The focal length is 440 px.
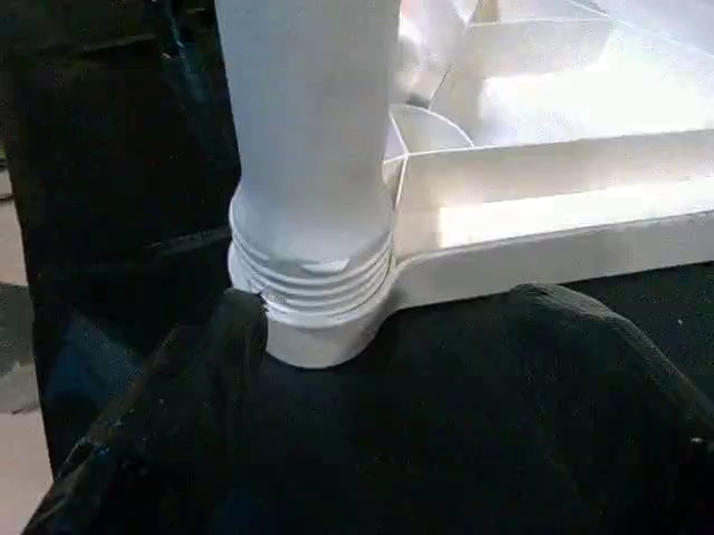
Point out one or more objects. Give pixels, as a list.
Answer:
- round socket [311,302]

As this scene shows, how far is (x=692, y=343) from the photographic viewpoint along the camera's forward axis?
7.11 inches

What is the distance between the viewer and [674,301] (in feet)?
0.638
